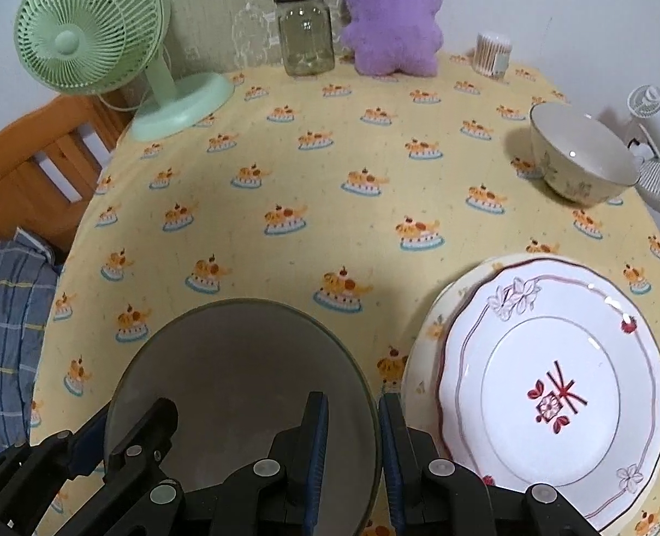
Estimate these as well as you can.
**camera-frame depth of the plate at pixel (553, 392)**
17.0 centimetres

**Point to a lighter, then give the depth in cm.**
I can't see the lighter here.

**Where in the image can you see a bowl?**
(239, 414)

